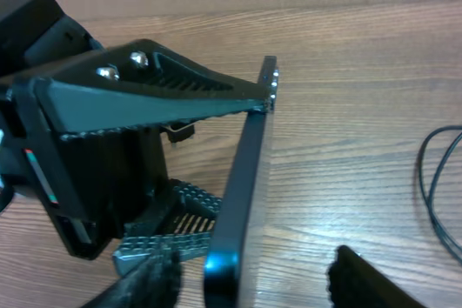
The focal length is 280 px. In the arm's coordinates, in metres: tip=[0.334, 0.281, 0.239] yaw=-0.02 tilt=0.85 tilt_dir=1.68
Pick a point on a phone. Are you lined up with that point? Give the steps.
Phone: pixel (241, 174)
Going straight down, the gripper lands at: (259, 259)
Gap right in the picture ≈ -0.001 m
Gap up in the picture ≈ 0.022 m
Picture right, in the arm's axes = (cos(yaw), sin(yaw)) = (cos(-0.02), sin(-0.02)) = (1.000, -0.020)
Picture up, in the arm's axes = (-sin(yaw), cos(yaw)) = (0.020, 1.000)
Move = gap right * picture right + gap up * picture up = -0.001 * (1.000, -0.020) + 0.022 * (0.020, 1.000) = (-0.001, 0.022) m
New position = tip + move = (0.334, 0.281) + (-0.001, 0.022) = (0.333, 0.303) m
Length of the move = sqrt((-0.001)^2 + 0.022^2) = 0.022 m
Lined up (within 0.02 m)? 0.022 >= 0.02, so no
